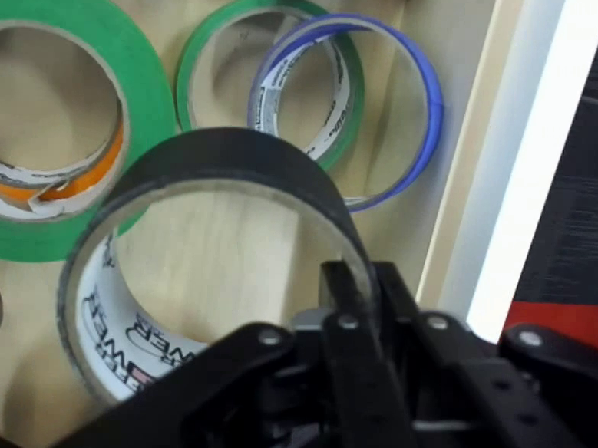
The spot at pixel (460, 309) vs the spot at pixel (145, 423): is the first one farther from the camera? Yes or no?
=> Yes.
Who's closer to the camera, the spot at pixel (93, 67) or the spot at pixel (279, 446)?
=> Between the spot at pixel (93, 67) and the spot at pixel (279, 446), the lens is nearest to the spot at pixel (279, 446).
What's the depth to the spot at pixel (187, 31)?
=> The camera is separated from the spot at pixel (187, 31) by 10.7 inches.
Judging from the image, how far is the spot at pixel (187, 31) from the spot at pixel (279, 446)?
=> Measured in 3D, the distance from the spot at pixel (187, 31) to the spot at pixel (279, 446) is 8.3 inches.
Estimate the camera's range to the spot at pixel (458, 64).
=> The distance between the camera and the spot at pixel (458, 64) comes out to 9.6 inches.
Not the pixel distance, the real one: how far is the spot at pixel (458, 64) from the spot at pixel (93, 67)?
=> The direct distance between the spot at pixel (458, 64) and the spot at pixel (93, 67) works out to 6.5 inches.
Is the spot at pixel (467, 323) at less than 4 inches from the camera? Yes or no?
=> No.
Checking: how far is the spot at pixel (460, 309) from the spot at pixel (145, 423)?
=> The estimated distance from the spot at pixel (145, 423) to the spot at pixel (460, 309) is 7.0 inches.
